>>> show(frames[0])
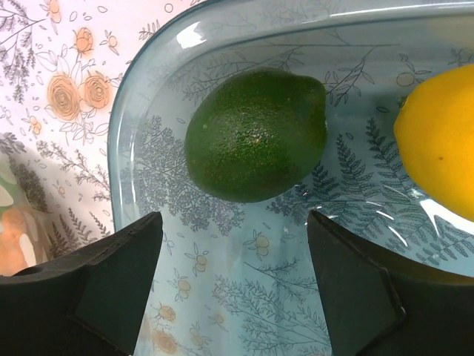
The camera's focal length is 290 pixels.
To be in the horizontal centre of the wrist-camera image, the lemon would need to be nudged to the left.
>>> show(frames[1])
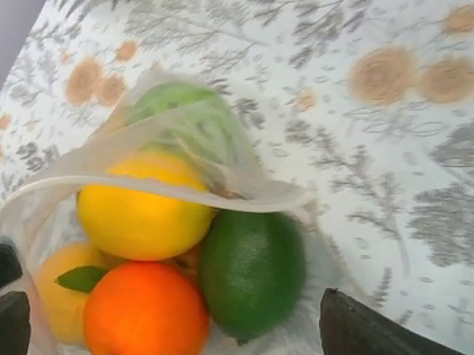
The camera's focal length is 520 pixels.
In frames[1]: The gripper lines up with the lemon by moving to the left.
